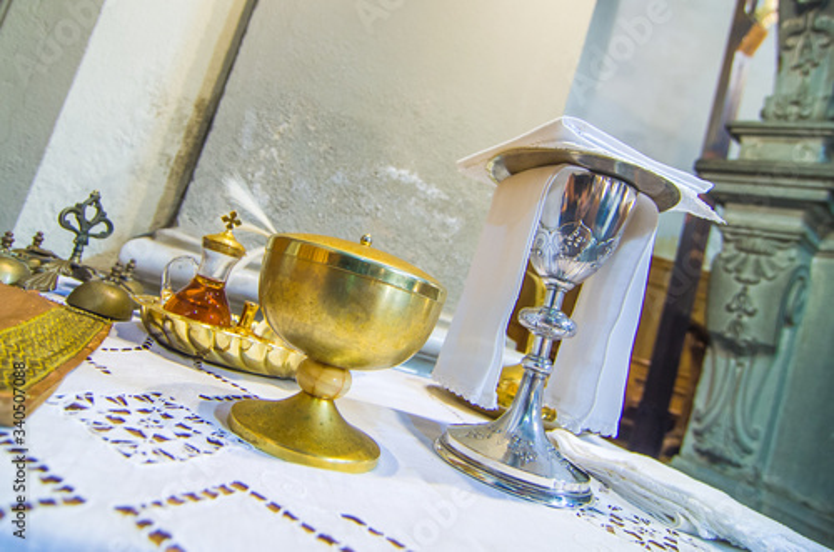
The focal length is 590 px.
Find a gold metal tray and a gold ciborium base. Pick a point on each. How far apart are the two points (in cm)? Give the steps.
Gold metal tray: pixel (221, 342), depth ~ 46.0 cm
Gold ciborium base: pixel (307, 424), depth ~ 35.4 cm
Gap across the image ~ 9.5 cm
Depth gap = 46.0 - 35.4 = 10.6 cm
Straight-line distance = sqrt(gap across the image**2 + depth gap**2) = sqrt(9.5**2 + 10.6**2) = 14.2 cm
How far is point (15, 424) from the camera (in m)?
0.276
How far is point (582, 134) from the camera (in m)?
0.432
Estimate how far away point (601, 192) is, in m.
0.452
